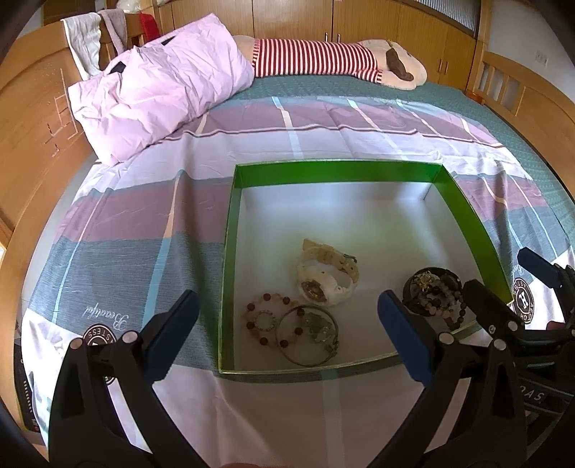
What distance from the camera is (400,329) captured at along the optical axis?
0.080 metres

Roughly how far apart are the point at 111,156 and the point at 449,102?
1.278 m

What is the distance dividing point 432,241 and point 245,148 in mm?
347

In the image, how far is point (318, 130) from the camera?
425mm

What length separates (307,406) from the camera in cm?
15.2

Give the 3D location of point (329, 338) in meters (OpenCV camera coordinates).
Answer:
(0.040, 0.104, 0.191)

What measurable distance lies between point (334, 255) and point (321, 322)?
0.070 meters

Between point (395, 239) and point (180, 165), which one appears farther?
point (180, 165)

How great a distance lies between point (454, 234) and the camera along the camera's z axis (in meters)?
0.231

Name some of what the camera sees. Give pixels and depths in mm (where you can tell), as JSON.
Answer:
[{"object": "pink pillow", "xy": [158, 97], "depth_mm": 383}, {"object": "green-walled box", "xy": [338, 170], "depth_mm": 249}, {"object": "metal bangle", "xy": [307, 335]}, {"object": "red bead bracelet", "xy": [264, 319]}, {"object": "white watch", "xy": [325, 275], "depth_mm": 190}]

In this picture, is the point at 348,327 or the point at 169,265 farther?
the point at 169,265

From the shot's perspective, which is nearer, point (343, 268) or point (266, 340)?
point (266, 340)

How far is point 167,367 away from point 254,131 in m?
0.445

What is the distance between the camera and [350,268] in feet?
0.714

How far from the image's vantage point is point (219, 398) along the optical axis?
15.5 cm

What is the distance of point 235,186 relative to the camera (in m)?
0.221

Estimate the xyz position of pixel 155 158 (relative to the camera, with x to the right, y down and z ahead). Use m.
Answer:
(-0.274, -0.146, 0.384)

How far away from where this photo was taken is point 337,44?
0.683 meters
